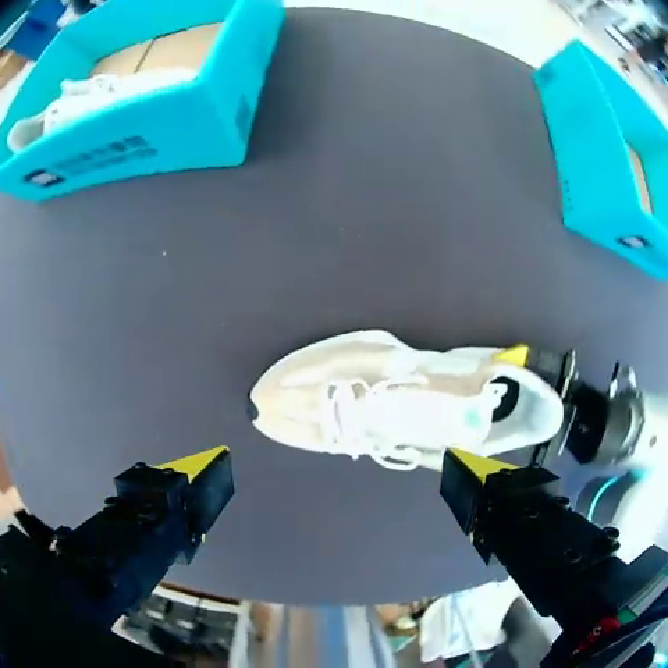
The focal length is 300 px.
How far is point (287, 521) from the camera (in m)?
0.319
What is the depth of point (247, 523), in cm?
31.6
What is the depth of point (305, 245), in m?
0.277
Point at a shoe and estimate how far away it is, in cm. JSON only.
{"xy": [358, 393], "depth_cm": 21.6}
